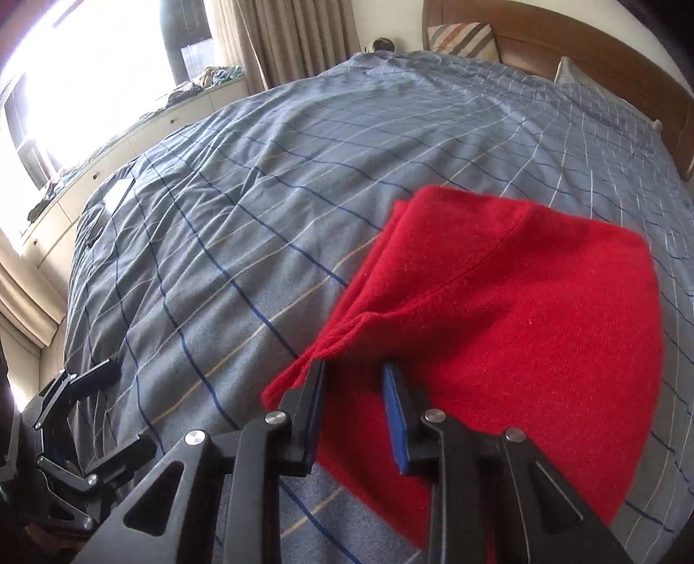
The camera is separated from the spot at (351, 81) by 58.2 cm.
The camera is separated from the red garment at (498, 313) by 12.0 cm.
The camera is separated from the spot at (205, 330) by 14.9 cm.
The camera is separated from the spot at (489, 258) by 13.1 cm.
